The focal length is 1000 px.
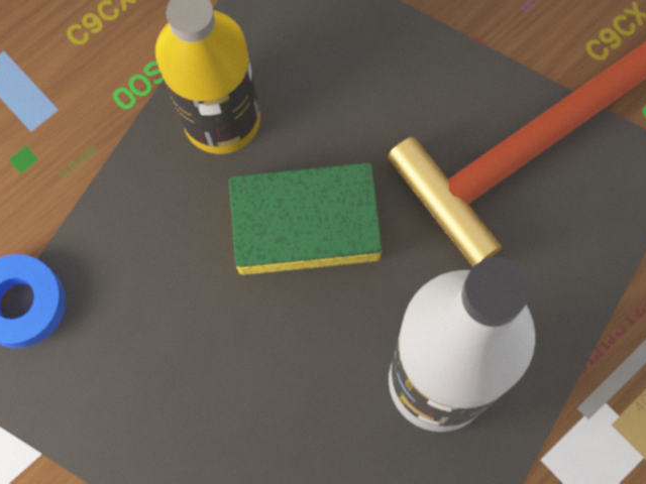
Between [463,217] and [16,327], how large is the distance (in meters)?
0.345

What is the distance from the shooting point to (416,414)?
69.4cm

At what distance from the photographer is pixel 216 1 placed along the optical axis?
33.25 inches

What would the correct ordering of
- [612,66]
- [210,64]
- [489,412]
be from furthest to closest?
[612,66]
[489,412]
[210,64]

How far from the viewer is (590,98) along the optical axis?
0.785 m

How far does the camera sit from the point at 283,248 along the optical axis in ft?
2.470

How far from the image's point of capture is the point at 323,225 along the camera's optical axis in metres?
0.757

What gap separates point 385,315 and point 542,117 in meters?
0.199

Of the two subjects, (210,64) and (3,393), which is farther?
(3,393)

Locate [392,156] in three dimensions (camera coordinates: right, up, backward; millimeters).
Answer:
(54, 66, -781)

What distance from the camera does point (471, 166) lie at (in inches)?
30.46

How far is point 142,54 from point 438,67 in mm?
244

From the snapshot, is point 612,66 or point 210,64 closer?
point 210,64

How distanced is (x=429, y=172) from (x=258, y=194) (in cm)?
13.2

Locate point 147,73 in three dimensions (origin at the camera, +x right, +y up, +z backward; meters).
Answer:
(-0.144, 0.139, -0.828)

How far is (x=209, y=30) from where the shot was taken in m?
0.654

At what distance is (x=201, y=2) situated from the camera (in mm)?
650
